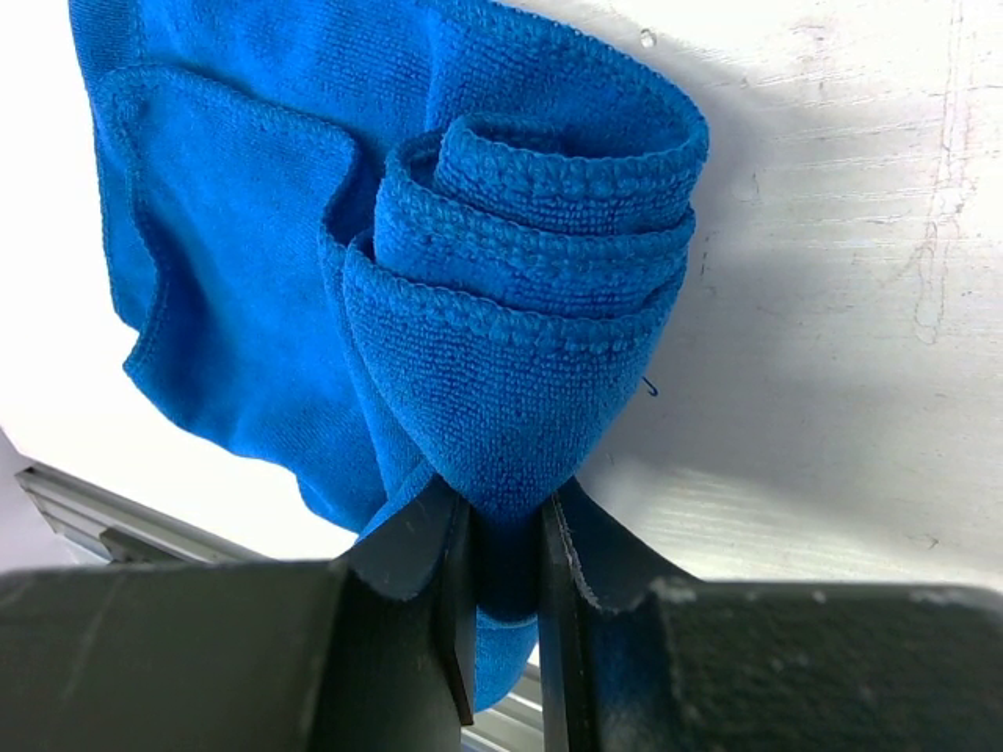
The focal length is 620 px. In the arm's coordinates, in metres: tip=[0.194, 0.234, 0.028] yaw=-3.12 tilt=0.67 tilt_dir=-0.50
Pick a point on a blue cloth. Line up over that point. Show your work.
Blue cloth: at (398, 220)
Spot straight below the gripper: (554, 417)
Error right in the image ≈ -0.001 m
Error up in the image ≈ 0.066 m
Image right, in the arm's axes = (cos(yaw), sin(yaw)) = (cos(-3.12), sin(-3.12)) = (-1.000, -0.022)
Image up, in the arm's axes = (-sin(yaw), cos(yaw)) = (0.022, -1.000)
Move = error right × image right + error up × image up = -0.001 × (-1.000, -0.022) + 0.066 × (0.022, -1.000) = (0.002, -0.066) m
Target = tip + move = (0.194, 0.234) + (0.002, -0.066) = (0.196, 0.168) m
Length of the move = √(0.002² + (-0.066)²) = 0.066 m
Already lined up (within 0.02 m)? 0.066 ≥ 0.02, so no
